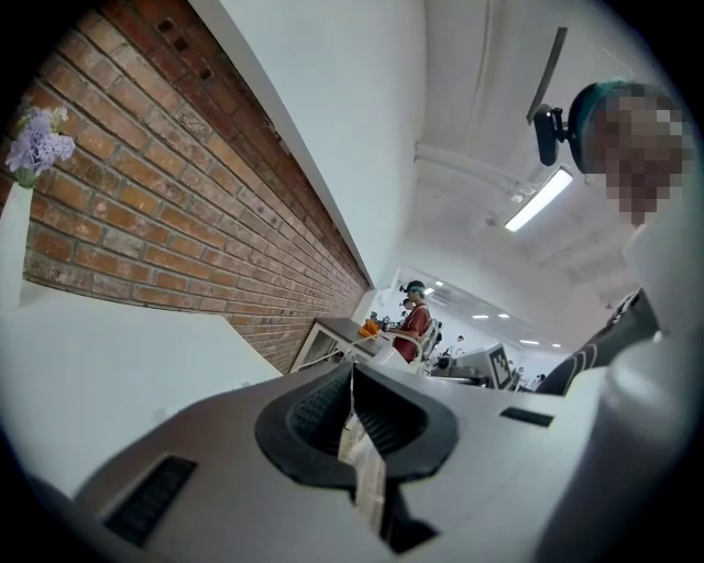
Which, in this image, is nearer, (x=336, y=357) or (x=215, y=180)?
(x=215, y=180)

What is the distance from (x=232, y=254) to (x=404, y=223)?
8.996 ft

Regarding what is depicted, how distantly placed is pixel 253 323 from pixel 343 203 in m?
0.791

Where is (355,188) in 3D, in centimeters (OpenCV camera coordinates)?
(1.5, -51.9, 85.1)

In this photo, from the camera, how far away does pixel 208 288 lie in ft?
1.619

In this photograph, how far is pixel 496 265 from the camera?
2721mm

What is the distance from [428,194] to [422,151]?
1.112 meters

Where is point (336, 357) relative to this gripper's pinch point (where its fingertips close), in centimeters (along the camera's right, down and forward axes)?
(-30.1, 125.4, 259.2)

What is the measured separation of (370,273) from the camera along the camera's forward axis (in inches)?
80.64

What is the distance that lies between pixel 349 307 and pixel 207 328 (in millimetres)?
2079

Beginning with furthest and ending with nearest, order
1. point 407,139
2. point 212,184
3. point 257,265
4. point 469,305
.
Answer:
point 469,305 > point 407,139 > point 257,265 > point 212,184

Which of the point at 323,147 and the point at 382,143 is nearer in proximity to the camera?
the point at 323,147

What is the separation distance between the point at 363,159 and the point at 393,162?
53.8 cm

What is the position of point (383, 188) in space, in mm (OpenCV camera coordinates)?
(239, -741, 1204)

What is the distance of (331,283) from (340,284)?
0.232 metres

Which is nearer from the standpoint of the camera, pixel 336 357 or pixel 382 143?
pixel 382 143

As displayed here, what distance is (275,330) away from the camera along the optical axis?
3.294 ft

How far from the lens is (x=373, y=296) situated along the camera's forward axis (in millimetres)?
3007

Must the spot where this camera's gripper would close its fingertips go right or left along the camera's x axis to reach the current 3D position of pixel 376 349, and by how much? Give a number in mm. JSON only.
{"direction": "right", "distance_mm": 223}

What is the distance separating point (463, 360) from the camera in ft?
0.662

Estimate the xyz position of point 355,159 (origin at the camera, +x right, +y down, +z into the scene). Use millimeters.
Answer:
(14, -606, 716)

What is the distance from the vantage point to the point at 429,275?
119.61 inches

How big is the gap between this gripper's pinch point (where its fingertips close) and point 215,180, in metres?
0.609

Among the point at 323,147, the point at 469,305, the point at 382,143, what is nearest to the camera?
the point at 323,147

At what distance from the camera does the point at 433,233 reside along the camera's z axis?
3.058 metres

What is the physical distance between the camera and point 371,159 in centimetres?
83.8

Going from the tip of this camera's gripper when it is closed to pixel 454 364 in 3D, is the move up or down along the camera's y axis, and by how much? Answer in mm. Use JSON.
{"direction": "down", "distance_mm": 71}
